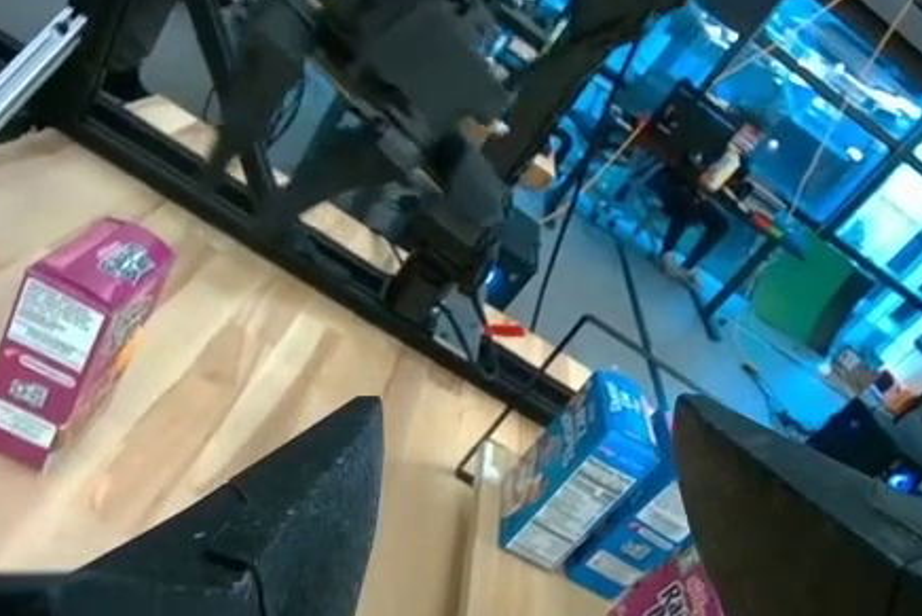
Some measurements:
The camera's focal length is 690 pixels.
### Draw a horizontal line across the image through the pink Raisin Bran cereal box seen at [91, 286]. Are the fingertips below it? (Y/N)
Y.

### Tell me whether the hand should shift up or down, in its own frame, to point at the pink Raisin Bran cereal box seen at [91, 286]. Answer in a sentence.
For pointing at the pink Raisin Bran cereal box seen at [91, 286], the required vertical shift in the end effector's frame is down.

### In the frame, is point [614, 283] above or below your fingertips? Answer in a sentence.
Point [614, 283] appears above the fingertips in the frame.

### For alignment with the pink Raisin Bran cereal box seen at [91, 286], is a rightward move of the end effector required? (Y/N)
N

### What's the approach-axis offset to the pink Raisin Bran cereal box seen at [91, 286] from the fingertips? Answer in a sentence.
The gripper's remaining advance to be level with the pink Raisin Bran cereal box seen at [91, 286] is 20.8 centimetres.

